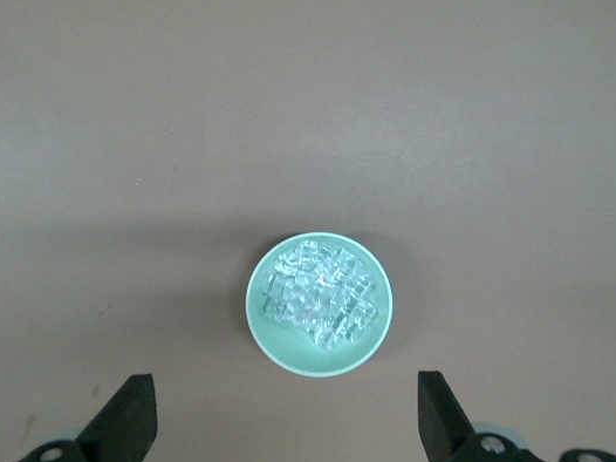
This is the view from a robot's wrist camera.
**Question:** How much space is there between your fingertips and the green bowl seen at column 283, row 342?
**Answer:** Around 28.3 centimeters

